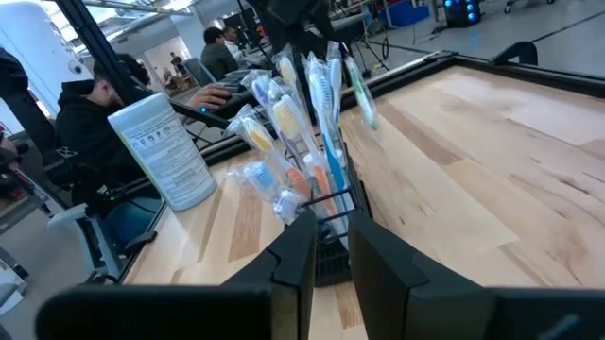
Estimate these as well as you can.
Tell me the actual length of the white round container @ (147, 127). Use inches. 8.4 inches.
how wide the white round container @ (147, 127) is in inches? 3.9 inches.
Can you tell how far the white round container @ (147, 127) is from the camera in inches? 21.1 inches.
